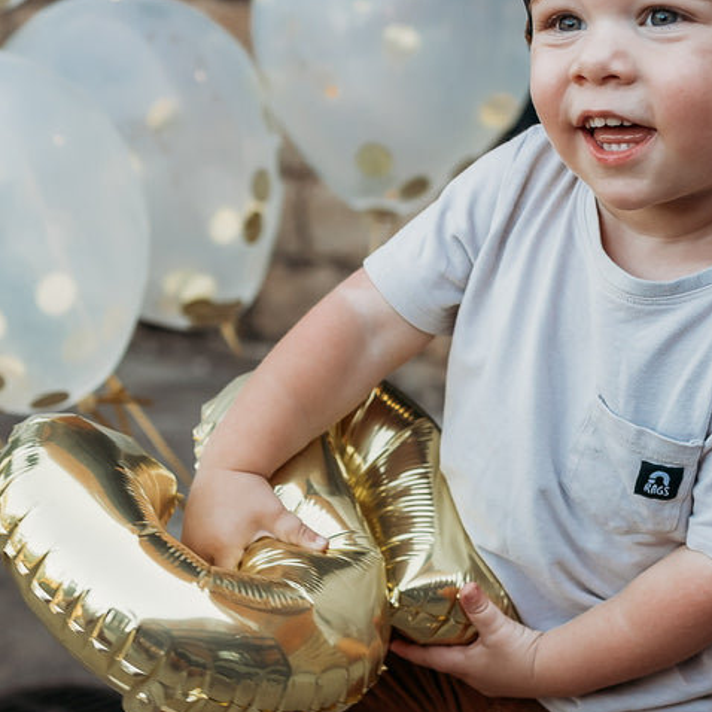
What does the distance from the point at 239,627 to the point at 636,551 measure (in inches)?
12.7

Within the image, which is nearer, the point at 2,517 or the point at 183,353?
the point at 2,517

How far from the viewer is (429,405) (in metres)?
4.36

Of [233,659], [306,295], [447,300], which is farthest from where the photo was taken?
[306,295]

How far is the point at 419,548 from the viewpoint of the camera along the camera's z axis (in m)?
1.37

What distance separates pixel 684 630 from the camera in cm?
128

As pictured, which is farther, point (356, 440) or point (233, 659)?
point (356, 440)

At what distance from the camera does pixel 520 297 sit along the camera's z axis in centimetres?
136

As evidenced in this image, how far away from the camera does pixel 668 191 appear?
122 cm

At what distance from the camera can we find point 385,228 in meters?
2.10

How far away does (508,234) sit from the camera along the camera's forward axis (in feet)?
4.57

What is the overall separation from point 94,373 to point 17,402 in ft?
0.26

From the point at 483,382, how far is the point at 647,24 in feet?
1.04

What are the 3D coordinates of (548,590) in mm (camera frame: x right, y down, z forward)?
(152, 185, 1379)

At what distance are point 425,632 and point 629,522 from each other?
0.18 m

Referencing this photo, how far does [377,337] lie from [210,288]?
530 millimetres

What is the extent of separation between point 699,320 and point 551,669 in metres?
0.29

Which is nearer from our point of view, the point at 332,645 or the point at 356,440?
the point at 332,645

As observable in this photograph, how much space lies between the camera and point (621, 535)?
1325 millimetres

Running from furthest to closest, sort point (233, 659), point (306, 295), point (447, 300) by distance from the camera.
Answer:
point (306, 295), point (447, 300), point (233, 659)

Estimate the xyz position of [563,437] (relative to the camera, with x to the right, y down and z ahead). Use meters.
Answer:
(0.16, 0.06, 1.33)

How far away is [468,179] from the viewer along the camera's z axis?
142 cm

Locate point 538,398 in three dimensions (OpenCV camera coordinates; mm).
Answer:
(138, 32, 1331)
